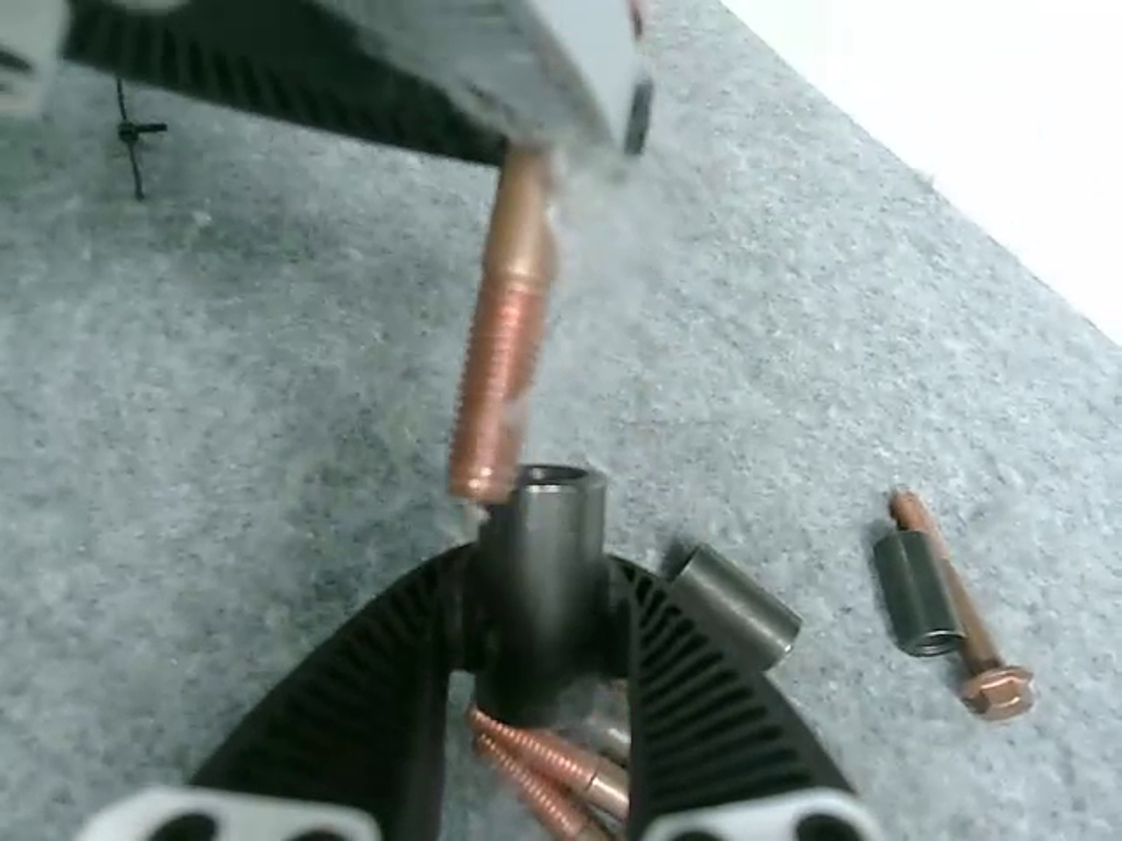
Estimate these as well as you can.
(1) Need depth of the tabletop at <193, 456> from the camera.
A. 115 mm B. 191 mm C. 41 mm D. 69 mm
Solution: B.
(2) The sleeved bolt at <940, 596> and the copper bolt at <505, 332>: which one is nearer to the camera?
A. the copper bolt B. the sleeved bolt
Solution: A.
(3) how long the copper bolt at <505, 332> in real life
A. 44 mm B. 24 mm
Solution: A.
